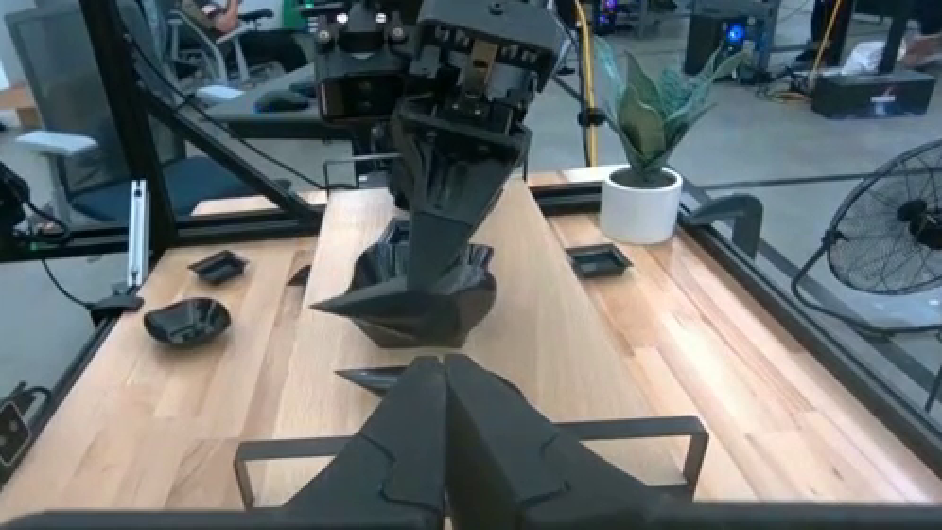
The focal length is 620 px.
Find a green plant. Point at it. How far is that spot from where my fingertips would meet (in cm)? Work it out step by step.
Where the fingertips would meet: at (445, 383), depth ≈ 10.9 cm
Green plant: at (657, 110), depth ≈ 69.8 cm
Forward = object depth − fingertip depth = 69.8 − 10.9 = 58.9 cm
Right of the fingertips ≈ 30.0 cm
Down from the fingertips ≈ -21.0 cm
Total distance = √(forward² + right² + down²) = √(58.9² + 30.0² + (-21.0)²) = 69.4 cm
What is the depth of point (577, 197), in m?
0.889
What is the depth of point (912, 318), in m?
1.933
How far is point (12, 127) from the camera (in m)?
4.693
